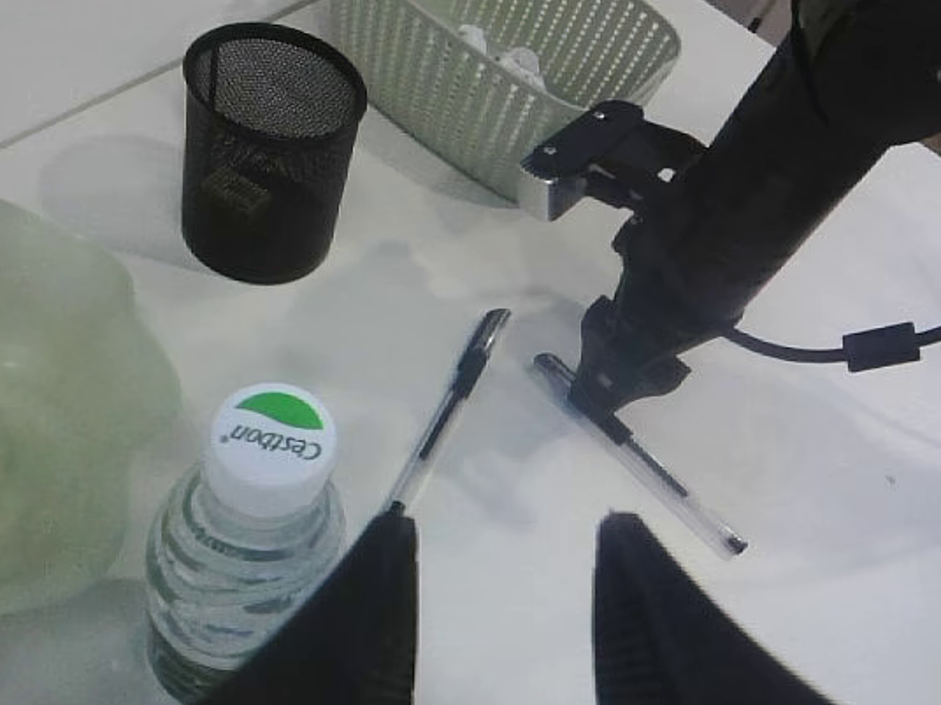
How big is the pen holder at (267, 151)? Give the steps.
Real size: about 13.1 cm
Edge pixels: (272, 285), (275, 25)
Apparent size = sqrt((275 - 272)^2 + (285 - 25)^2) = 260 px
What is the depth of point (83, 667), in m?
0.33
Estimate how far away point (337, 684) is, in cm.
7.7
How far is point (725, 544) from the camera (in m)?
0.46
